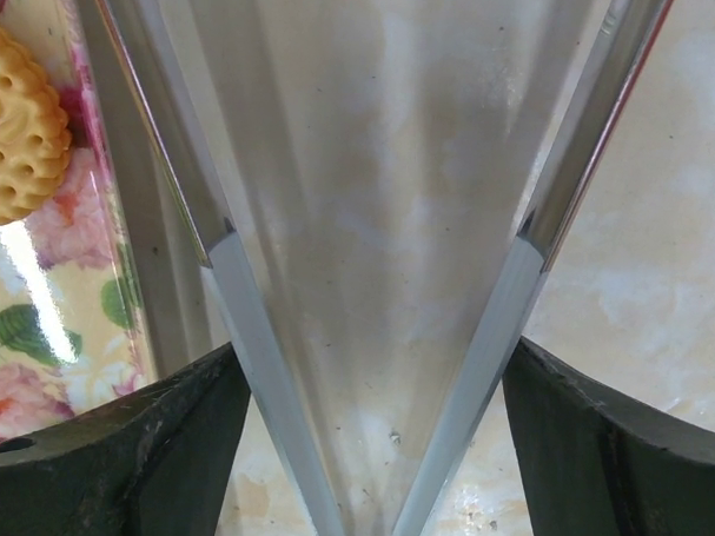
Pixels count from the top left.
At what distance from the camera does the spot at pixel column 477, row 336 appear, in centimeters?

That's 14.8 cm.

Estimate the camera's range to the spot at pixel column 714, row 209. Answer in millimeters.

About 132 mm.

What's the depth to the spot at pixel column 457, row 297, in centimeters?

Maybe 14.5 cm.

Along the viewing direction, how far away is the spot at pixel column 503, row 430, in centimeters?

That's 16.5 cm.

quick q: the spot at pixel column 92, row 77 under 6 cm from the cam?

No

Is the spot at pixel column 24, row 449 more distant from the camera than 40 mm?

Yes

